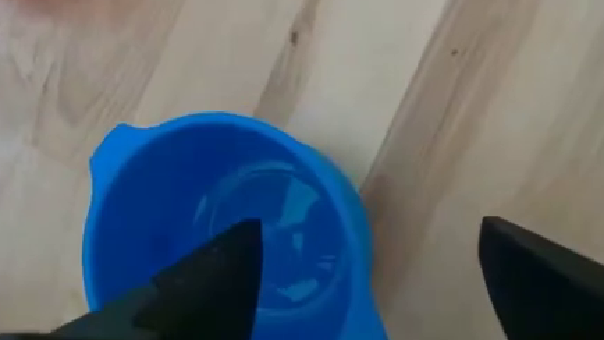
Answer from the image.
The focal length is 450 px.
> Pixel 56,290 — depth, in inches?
7 inches
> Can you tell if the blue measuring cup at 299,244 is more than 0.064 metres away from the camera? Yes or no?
Yes
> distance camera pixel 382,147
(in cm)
15 centimetres
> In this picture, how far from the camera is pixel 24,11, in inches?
8 inches
